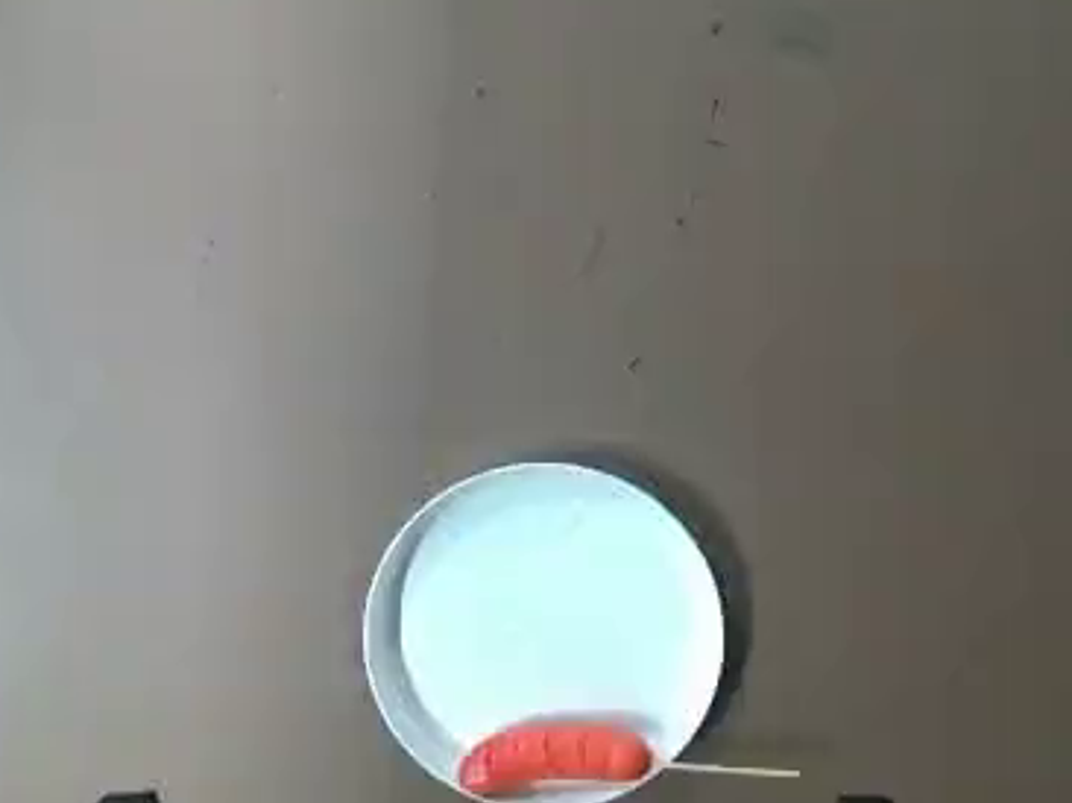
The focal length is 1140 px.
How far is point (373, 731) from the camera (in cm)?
60.3
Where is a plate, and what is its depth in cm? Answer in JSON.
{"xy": [543, 593], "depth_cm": 59.1}
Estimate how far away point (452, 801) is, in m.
0.607
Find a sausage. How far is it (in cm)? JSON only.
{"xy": [528, 754], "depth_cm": 57.6}
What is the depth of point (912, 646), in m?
0.598
